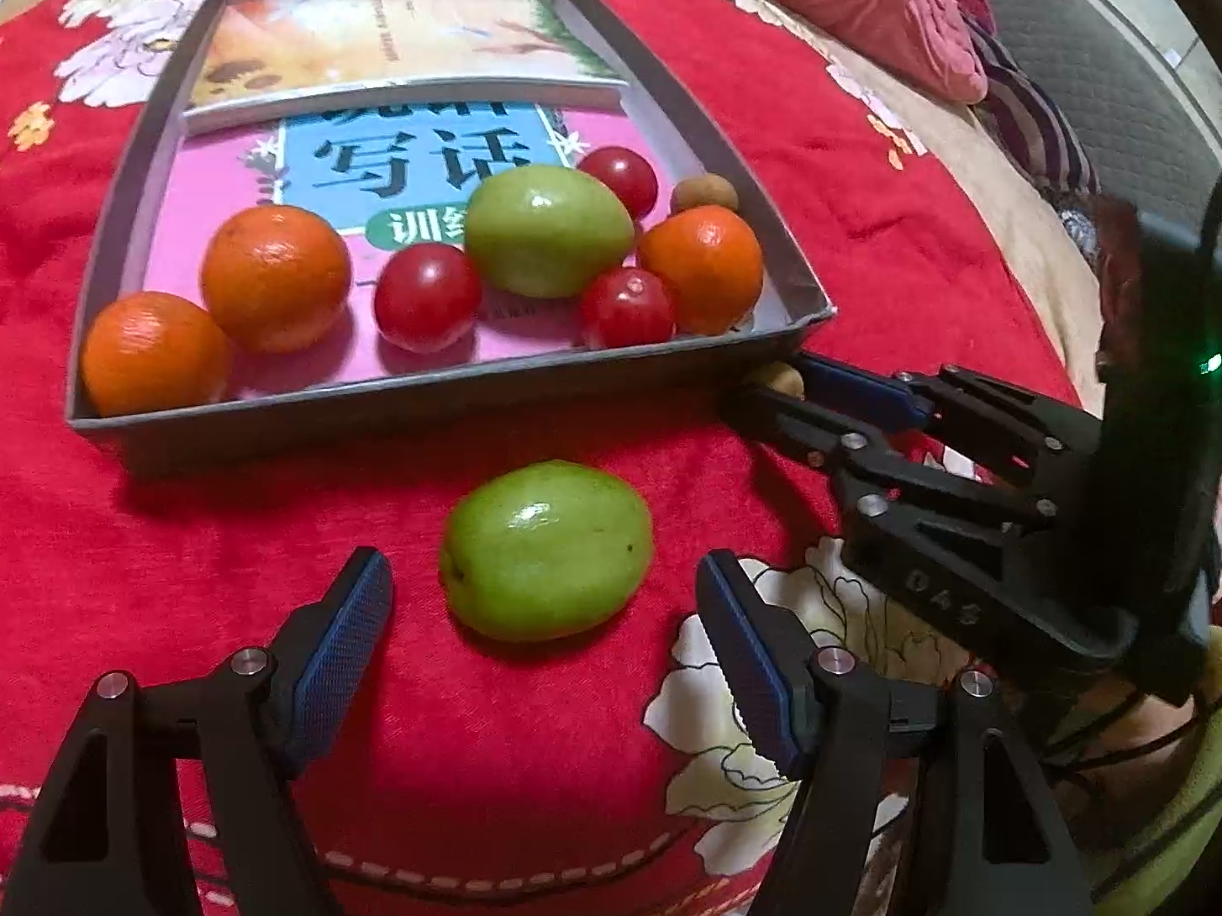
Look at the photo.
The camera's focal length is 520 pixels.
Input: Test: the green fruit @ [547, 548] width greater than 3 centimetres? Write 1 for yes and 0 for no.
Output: 1
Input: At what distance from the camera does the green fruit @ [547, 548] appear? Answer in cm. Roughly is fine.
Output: 11 centimetres
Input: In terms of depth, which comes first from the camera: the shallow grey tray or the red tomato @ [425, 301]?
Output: the red tomato
